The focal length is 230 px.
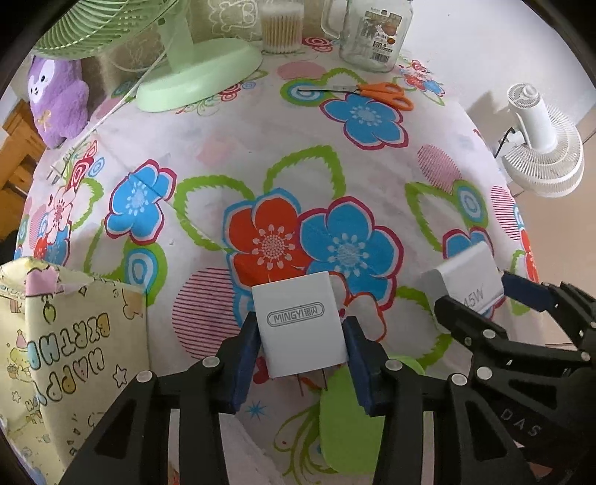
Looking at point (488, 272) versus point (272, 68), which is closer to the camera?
point (488, 272)

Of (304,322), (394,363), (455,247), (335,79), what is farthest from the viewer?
(335,79)

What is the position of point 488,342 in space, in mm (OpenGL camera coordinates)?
(84, -37, -72)

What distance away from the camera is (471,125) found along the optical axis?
0.198 metres

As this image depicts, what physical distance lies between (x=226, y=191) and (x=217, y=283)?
0.066 metres

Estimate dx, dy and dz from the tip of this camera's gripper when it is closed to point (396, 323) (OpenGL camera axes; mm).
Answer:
(63, -7, -7)

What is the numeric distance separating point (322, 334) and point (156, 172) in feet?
0.600

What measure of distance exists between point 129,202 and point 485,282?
11.10 inches

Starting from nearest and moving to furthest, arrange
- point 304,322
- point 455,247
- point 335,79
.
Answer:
point 304,322 → point 455,247 → point 335,79

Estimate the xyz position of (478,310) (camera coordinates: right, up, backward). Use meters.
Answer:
(0.117, -0.033, -0.114)

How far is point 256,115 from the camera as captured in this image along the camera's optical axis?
0.176m

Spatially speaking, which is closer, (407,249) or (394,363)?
(394,363)

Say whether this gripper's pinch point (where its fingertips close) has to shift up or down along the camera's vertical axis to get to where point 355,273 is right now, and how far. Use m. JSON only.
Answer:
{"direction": "up", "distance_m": 0.026}

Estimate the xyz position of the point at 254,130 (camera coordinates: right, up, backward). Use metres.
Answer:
(-0.040, 0.112, -0.171)

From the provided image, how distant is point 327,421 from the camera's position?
116mm

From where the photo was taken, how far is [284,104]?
0.595ft

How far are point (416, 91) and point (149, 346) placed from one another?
381 mm

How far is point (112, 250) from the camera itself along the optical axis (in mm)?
140

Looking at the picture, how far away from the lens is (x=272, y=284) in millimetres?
108

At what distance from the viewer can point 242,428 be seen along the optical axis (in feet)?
0.381

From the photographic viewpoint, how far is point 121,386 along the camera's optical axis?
3.27 inches

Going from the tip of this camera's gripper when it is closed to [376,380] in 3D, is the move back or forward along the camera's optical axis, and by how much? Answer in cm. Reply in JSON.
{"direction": "back", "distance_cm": 6.1}

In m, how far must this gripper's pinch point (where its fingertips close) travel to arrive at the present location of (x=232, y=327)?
0.042

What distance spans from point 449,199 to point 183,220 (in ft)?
0.706

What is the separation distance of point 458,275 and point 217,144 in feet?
0.675

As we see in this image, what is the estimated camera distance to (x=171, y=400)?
0.061 meters

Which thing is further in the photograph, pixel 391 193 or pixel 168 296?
pixel 391 193
